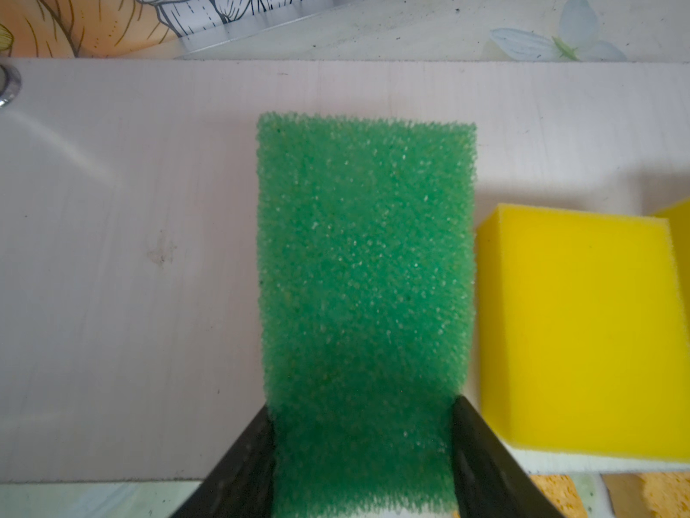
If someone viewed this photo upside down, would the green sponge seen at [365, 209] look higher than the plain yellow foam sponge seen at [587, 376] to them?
No
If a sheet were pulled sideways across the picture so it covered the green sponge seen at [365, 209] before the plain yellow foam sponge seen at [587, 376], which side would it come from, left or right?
Left
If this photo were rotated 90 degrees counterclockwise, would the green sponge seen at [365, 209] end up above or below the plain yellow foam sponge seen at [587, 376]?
Below
